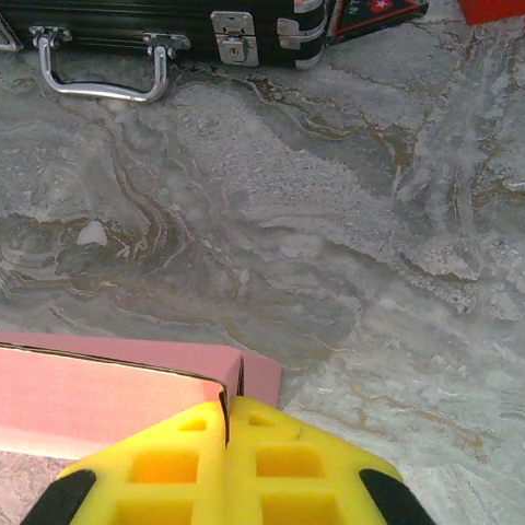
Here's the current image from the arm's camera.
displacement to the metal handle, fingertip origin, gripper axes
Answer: That's 128 millimeters to the left, 89 millimeters up and 281 millimeters forward.
